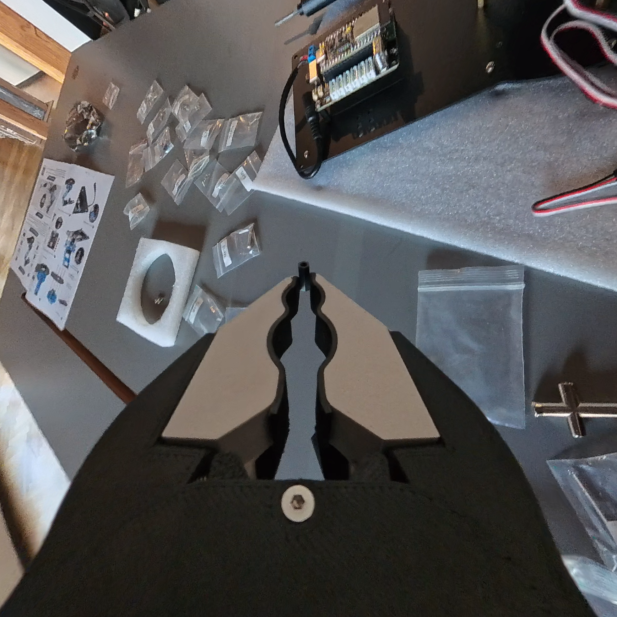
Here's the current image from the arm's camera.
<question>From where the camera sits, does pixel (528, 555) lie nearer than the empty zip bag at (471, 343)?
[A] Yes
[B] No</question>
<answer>A</answer>
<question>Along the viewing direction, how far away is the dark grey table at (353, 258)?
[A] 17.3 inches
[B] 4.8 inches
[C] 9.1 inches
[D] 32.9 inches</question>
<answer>C</answer>
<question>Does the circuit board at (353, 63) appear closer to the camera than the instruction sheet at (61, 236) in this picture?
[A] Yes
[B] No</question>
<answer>A</answer>
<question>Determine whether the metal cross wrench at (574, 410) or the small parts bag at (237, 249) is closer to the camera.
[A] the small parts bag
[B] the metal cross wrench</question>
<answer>B</answer>
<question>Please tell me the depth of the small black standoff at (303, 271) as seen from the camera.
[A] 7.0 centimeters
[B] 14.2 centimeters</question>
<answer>B</answer>
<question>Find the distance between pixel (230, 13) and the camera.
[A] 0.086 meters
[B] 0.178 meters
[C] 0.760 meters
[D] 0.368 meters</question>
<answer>D</answer>
